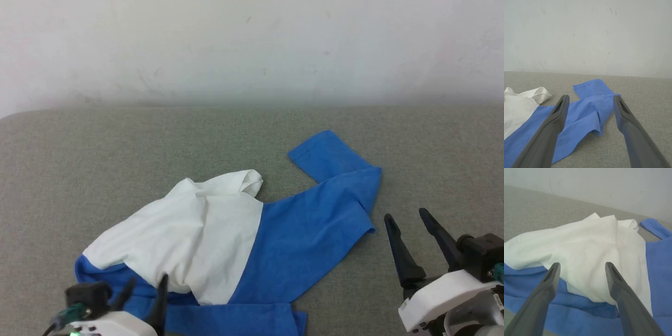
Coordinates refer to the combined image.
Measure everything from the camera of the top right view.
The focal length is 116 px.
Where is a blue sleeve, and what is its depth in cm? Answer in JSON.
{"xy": [590, 87], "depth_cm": 34.9}
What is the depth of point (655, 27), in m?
0.41
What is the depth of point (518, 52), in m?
0.65
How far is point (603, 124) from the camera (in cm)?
23.8
